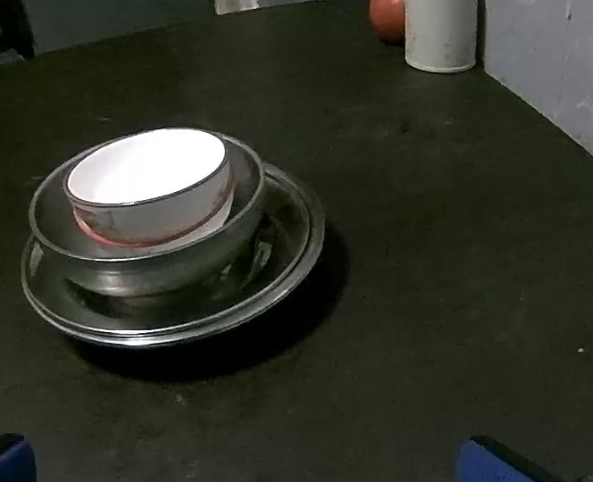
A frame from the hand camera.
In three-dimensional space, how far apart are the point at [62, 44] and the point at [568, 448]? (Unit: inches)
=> 53.6 inches
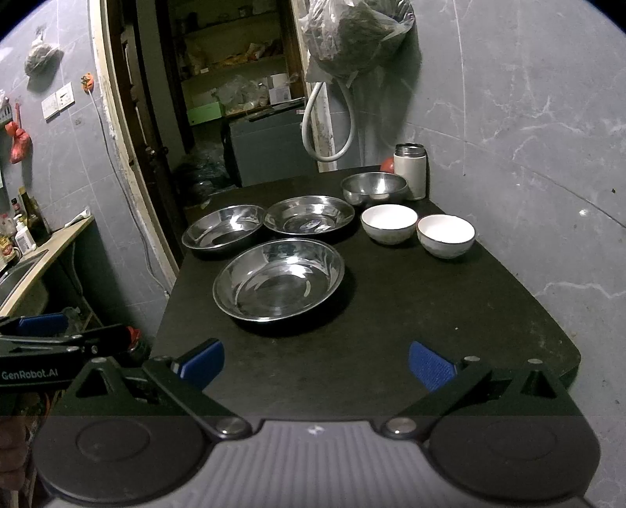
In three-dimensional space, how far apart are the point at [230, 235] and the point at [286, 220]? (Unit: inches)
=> 4.5 inches
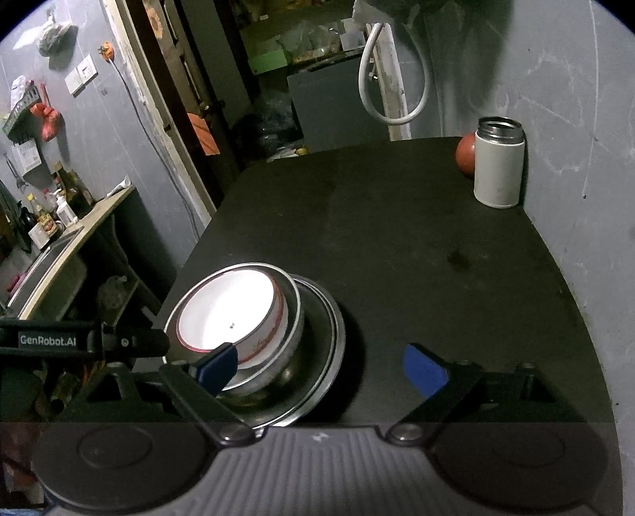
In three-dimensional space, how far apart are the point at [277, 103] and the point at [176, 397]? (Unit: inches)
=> 82.2 inches
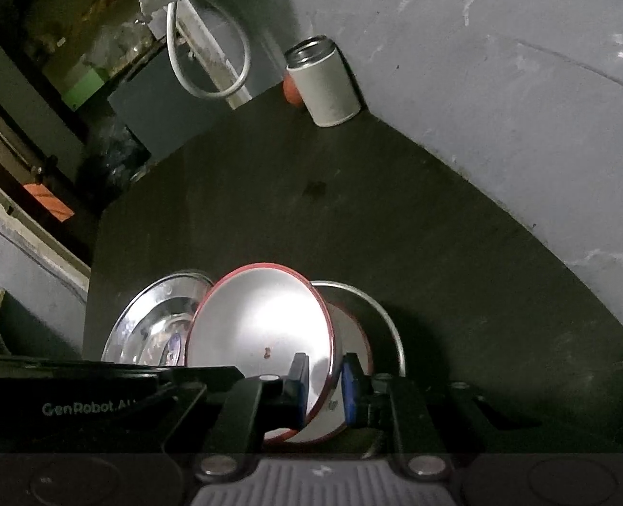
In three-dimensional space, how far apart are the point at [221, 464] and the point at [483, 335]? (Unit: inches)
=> 7.9 inches
